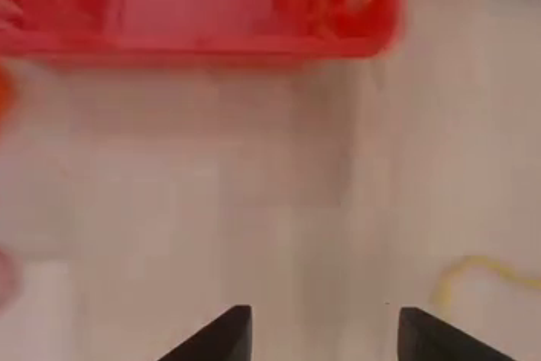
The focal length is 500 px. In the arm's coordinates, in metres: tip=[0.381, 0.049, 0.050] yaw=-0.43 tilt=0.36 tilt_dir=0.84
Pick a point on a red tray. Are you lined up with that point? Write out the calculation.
Red tray: pixel (83, 9)
Spot straight below the gripper: (296, 291)
Offset right in the image ≈ -0.069 m
Offset up in the image ≈ 0.090 m
Image right, in the arm's axes = (cos(yaw), sin(yaw)) = (cos(-0.43), sin(-0.43)) = (0.909, -0.417)
Image up, in the arm's axes = (-sin(yaw), cos(yaw)) = (0.417, 0.909)
Move = offset right × image right + offset up × image up = -0.069 × (0.909, -0.417) + 0.090 × (0.417, 0.909) = (-0.025, 0.111) m
Goal = tip + move = (0.381, 0.049) + (-0.025, 0.111) = (0.356, 0.160) m
Length of the move = √((-0.025)² + 0.111²) = 0.114 m
Lined up (within 0.02 m)? 0.114 ≥ 0.02, so no
